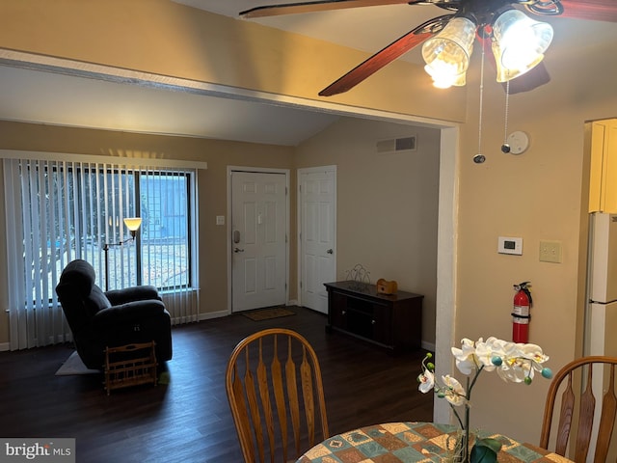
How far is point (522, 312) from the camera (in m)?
2.363
